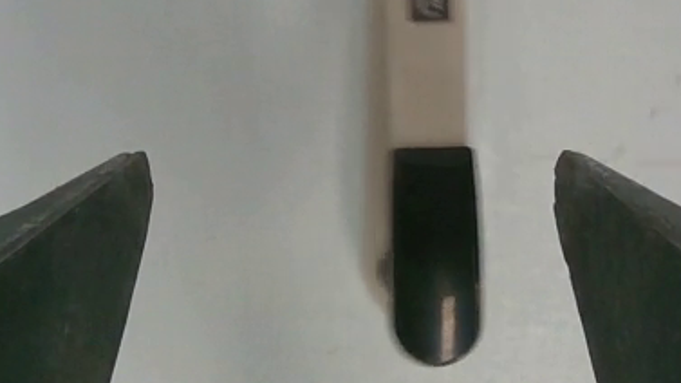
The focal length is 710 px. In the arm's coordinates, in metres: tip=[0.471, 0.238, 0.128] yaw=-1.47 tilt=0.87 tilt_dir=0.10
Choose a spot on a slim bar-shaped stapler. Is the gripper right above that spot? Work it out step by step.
Slim bar-shaped stapler: at (427, 103)
Spot straight below the gripper: (354, 130)
Offset right in the picture ≈ 0.022 m
Offset up in the picture ≈ 0.012 m
Picture right, in the arm's axes = (cos(yaw), sin(yaw)) = (cos(-1.47), sin(-1.47)) = (0.101, -0.995)
Picture up, in the arm's axes = (-sin(yaw), cos(yaw)) = (0.995, 0.101)
Move = offset right × picture right + offset up × picture up = 0.022 × (0.101, -0.995) + 0.012 × (0.995, 0.101) = (0.014, -0.021) m
New position = tip + move = (0.471, 0.238) + (0.014, -0.021) = (0.485, 0.217) m
Distance to move = √(0.014² + (-0.021)²) = 0.025 m
Lined up (within 0.02 m)? 0.025 ≥ 0.02, so no
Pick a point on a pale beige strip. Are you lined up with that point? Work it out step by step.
Pale beige strip: at (429, 67)
Spot straight below the gripper: (354, 130)
Offset right in the picture ≈ 0.022 m
Offset up in the picture ≈ 0.023 m
Picture right, in the arm's axes = (cos(yaw), sin(yaw)) = (cos(-1.47), sin(-1.47)) = (0.101, -0.995)
Picture up, in the arm's axes = (-sin(yaw), cos(yaw)) = (0.995, 0.101)
Move = offset right × picture right + offset up × picture up = 0.022 × (0.101, -0.995) + 0.023 × (0.995, 0.101) = (0.025, -0.020) m
New position = tip + move = (0.471, 0.238) + (0.025, -0.020) = (0.496, 0.218) m
Distance to move = √(0.025² + (-0.020)²) = 0.032 m
Lined up (within 0.02 m)? 0.032 ≥ 0.02, so no
